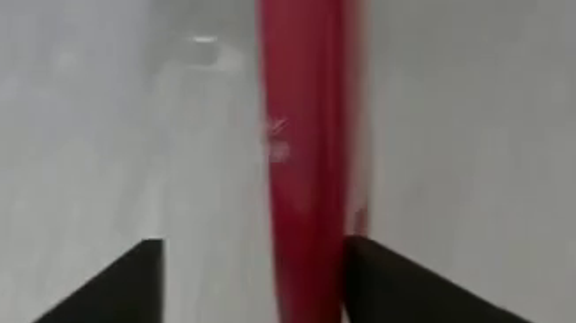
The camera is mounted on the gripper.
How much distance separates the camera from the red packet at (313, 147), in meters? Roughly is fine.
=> 0.11
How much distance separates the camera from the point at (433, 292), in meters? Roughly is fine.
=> 0.08
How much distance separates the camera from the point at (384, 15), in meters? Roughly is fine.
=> 0.24
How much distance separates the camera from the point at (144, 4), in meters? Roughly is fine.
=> 0.24
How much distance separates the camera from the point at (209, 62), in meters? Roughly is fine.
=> 0.23
